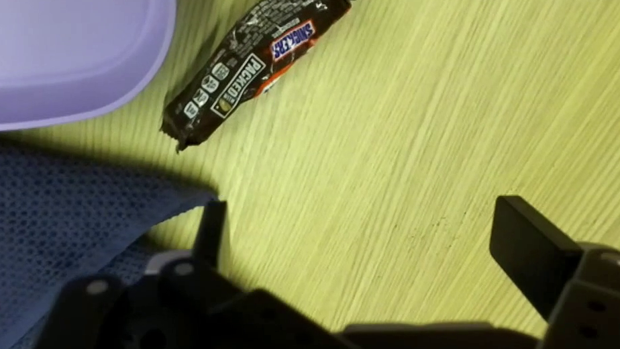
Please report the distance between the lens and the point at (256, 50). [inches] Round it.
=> About 10 inches.
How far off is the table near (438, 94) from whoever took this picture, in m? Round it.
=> I'd estimate 0.29 metres.
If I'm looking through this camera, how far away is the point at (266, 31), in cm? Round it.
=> I'd estimate 24 centimetres.
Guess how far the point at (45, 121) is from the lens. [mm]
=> About 246 millimetres.
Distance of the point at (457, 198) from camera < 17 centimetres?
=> no
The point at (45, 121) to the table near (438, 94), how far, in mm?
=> Roughly 216 millimetres.
